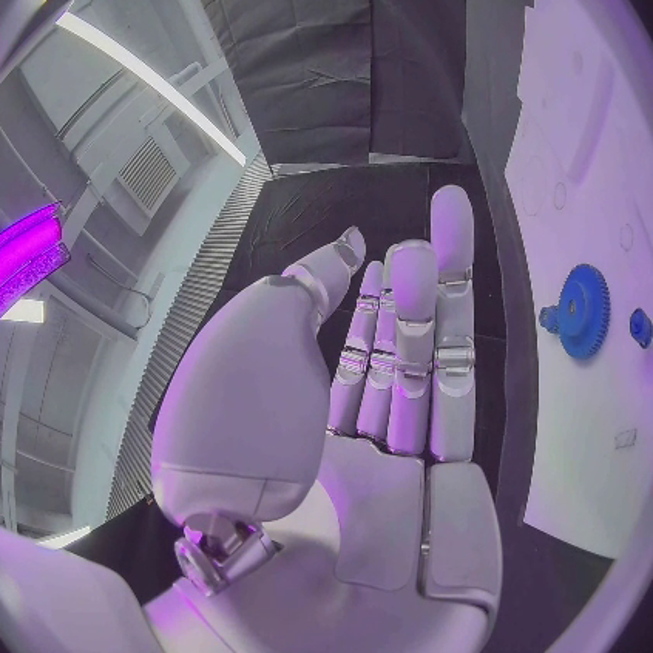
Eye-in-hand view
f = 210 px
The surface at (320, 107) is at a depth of 77.5 cm.
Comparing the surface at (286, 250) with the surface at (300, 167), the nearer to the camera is the surface at (286, 250).
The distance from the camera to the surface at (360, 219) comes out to 93.2 cm.
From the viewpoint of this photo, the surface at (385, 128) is 81.7 cm away.
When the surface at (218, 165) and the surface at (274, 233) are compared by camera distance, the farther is the surface at (218, 165).
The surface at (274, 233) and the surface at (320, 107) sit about 59.8 cm from each other.
